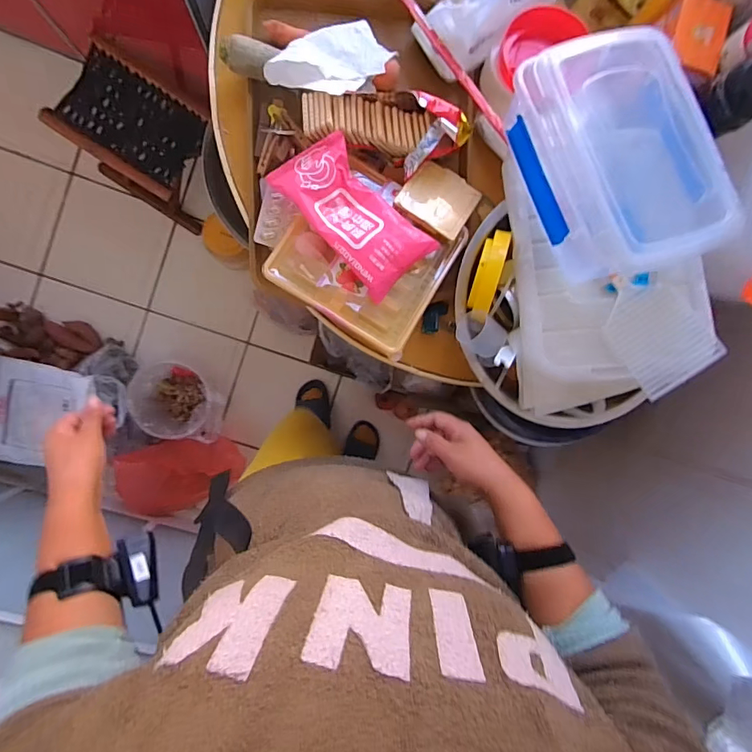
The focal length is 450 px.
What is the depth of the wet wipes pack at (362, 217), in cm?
57.3
